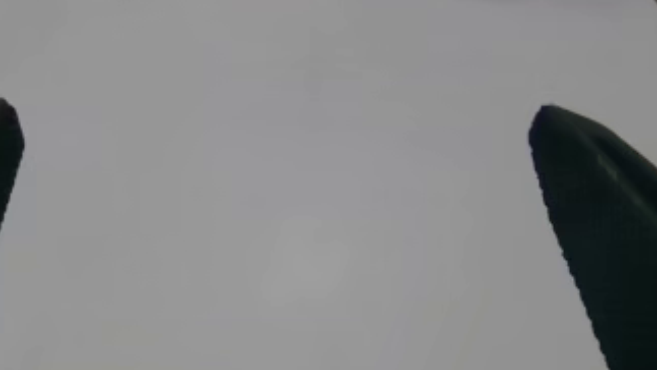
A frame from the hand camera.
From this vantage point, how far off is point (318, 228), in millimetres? Roughly 294 millimetres from the viewpoint.
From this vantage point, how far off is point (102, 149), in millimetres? Roughly 299 millimetres from the viewpoint.
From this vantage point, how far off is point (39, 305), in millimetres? Roughly 240 millimetres from the viewpoint.
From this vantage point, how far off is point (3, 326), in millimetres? Roughly 231 millimetres from the viewpoint.
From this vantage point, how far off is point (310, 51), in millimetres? Roughly 381 millimetres from the viewpoint.
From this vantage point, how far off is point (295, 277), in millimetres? Roughly 274 millimetres from the viewpoint.
